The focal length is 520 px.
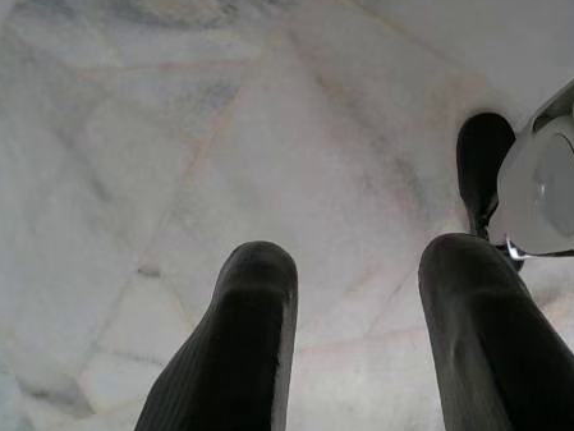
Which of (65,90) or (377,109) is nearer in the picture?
(377,109)

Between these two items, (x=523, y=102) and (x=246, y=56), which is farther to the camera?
(x=246, y=56)

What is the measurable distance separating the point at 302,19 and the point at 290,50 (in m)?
0.04

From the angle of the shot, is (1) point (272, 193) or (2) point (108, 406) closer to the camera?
(1) point (272, 193)

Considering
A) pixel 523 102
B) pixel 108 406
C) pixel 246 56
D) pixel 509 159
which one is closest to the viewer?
pixel 509 159

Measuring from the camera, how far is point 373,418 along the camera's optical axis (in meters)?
0.65

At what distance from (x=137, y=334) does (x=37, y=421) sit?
0.21 meters

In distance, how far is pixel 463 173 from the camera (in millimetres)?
587

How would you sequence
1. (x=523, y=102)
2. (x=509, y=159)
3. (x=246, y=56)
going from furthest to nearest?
(x=246, y=56) > (x=523, y=102) > (x=509, y=159)

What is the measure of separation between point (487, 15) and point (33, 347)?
0.73 m

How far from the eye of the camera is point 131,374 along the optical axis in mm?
713

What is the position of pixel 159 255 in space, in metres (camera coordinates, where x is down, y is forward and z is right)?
(0.051, 0.686, -0.165)

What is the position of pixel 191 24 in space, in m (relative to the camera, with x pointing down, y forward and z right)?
(-0.237, 0.661, -0.118)

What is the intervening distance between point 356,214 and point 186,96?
0.853 ft

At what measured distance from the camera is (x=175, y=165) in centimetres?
66.7

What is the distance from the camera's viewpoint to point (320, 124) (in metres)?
0.63

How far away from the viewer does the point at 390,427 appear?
0.65 meters

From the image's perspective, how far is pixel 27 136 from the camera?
2.352ft

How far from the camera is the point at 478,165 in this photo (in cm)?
56.5

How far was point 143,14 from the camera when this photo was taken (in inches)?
26.50

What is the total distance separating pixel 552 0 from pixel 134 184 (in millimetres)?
548

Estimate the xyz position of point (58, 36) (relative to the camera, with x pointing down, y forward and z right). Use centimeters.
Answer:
(-23.2, 70.1, -29.6)

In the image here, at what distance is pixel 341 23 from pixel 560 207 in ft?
1.39
